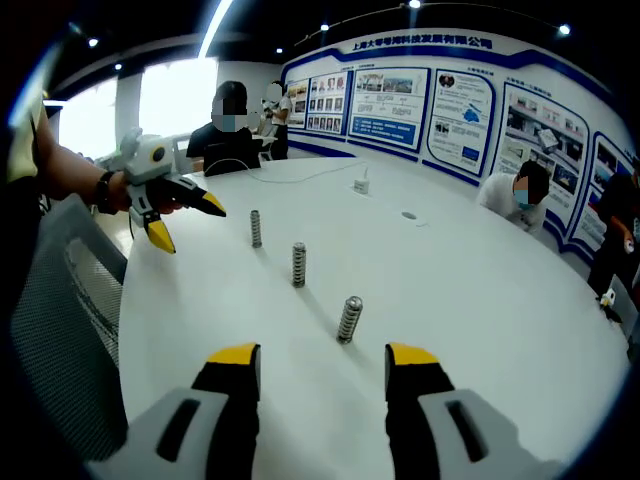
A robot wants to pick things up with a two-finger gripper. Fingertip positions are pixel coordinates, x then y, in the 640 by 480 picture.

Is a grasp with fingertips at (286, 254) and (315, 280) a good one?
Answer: Yes

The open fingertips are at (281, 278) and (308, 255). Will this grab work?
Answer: Yes

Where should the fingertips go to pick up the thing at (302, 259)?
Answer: [[282, 280], [311, 255]]

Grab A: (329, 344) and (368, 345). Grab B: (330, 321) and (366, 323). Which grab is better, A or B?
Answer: B

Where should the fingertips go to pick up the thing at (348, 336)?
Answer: [[327, 319], [369, 326]]

